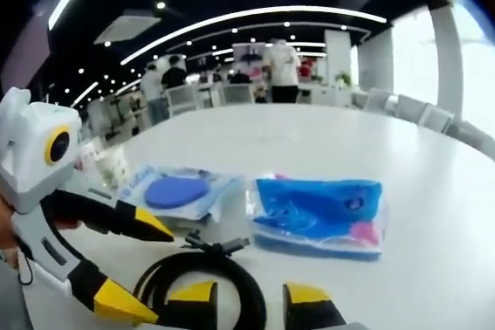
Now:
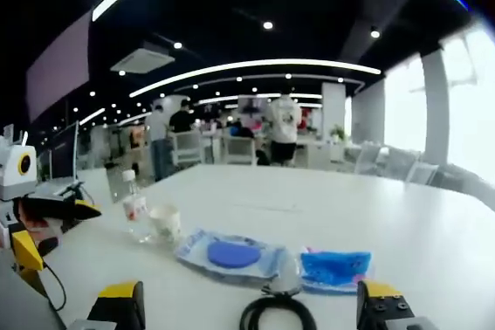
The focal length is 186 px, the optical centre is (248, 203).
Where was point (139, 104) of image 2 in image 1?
[132, 70]
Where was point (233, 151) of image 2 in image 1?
[230, 99]
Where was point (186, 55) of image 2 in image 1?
[171, 15]
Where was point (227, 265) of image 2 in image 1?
[160, 206]
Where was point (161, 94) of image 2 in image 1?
[154, 56]
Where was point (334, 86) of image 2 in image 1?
[338, 34]
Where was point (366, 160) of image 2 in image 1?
[373, 105]
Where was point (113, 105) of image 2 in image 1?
[106, 76]
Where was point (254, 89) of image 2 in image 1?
[252, 40]
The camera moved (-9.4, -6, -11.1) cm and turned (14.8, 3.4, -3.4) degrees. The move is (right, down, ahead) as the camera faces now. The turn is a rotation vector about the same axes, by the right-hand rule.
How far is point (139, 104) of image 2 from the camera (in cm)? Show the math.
Same point in image 1: (132, 70)
Lens distortion: too large to triangulate
Depth: about 437.3 cm
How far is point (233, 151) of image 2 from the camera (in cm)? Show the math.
Same point in image 1: (230, 99)
Lens distortion: too large to triangulate
Depth: about 266.0 cm
